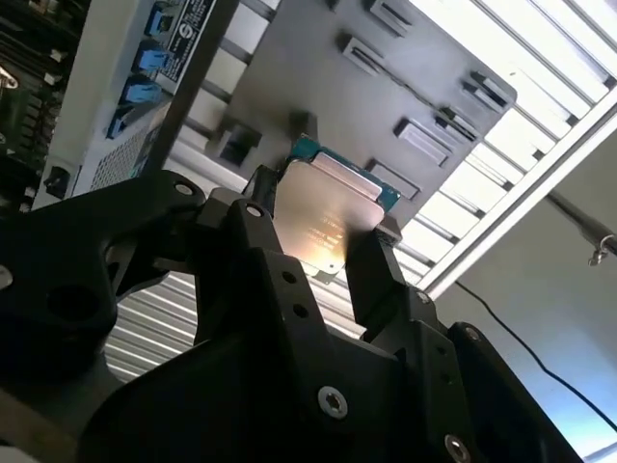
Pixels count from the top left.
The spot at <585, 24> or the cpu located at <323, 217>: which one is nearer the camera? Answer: The cpu located at <323, 217>
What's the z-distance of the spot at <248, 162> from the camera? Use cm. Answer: 33.8 cm
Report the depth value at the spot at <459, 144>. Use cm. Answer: 36.3 cm
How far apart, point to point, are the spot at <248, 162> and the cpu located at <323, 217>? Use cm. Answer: 21.3 cm
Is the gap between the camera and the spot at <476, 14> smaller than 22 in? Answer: Yes
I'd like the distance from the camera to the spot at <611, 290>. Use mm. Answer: 1547 mm
